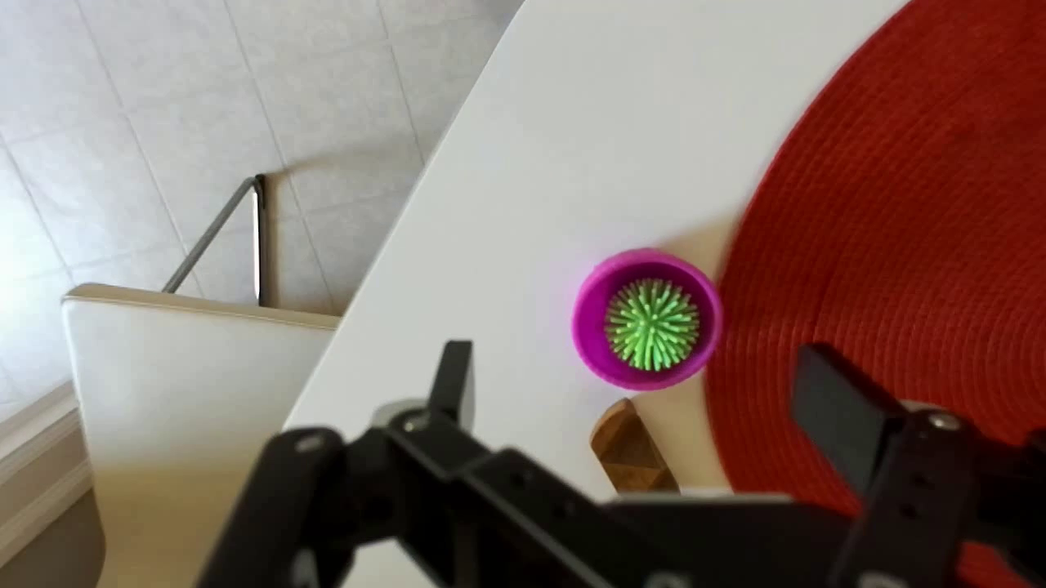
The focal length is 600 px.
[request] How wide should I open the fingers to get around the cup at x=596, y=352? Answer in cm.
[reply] 5.8 centimetres.
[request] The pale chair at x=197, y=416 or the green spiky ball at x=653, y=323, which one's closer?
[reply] The green spiky ball.
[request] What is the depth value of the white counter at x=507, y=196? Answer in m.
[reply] 0.253 metres.
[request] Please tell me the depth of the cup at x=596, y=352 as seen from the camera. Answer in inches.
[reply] 9.7 inches.
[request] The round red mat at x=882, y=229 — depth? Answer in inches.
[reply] 9.7 inches.
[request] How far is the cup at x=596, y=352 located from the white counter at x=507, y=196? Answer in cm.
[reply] 7.6 centimetres.
